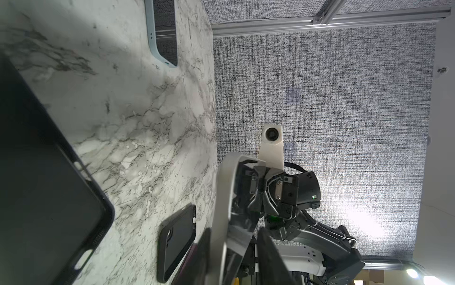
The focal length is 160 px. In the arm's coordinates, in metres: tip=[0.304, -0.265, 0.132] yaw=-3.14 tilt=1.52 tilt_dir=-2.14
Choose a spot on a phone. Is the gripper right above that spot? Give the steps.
Phone: pixel (177, 234)
Going straight down, the gripper lands at: (41, 241)
Offset right in the image ≈ 0.211 m
Offset up in the image ≈ 0.017 m
Image right, in the arm's axes = (cos(yaw), sin(yaw)) = (cos(-3.14), sin(-3.14)) = (-1.000, -0.002)
Image up, in the arm's axes = (-sin(yaw), cos(yaw)) = (0.002, -1.000)
Move = offset right * image right + offset up * image up = 0.211 * (-1.000, -0.002) + 0.017 * (0.002, -1.000) = (-0.211, -0.017) m
Goal = tip + move = (0.304, -0.265) + (-0.211, -0.017) = (0.093, -0.282) m
Length of the move = sqrt((-0.211)^2 + (-0.017)^2) = 0.212 m
Lined up (within 0.02 m)? 0.212 >= 0.02, so no
